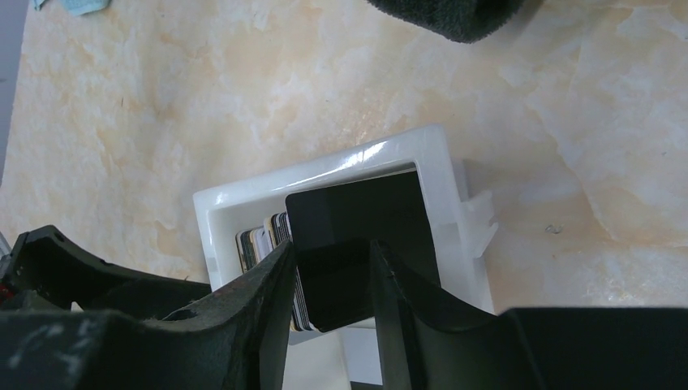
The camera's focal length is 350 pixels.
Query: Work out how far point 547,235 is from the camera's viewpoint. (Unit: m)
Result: approx. 0.164 meters
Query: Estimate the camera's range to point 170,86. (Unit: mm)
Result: approx. 286 millimeters
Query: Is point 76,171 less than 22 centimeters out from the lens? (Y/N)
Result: N
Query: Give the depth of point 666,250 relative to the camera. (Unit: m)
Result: approx. 0.143 meters
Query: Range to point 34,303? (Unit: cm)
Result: approx. 15.9 centimeters
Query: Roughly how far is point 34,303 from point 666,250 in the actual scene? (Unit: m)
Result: approx. 0.277 meters
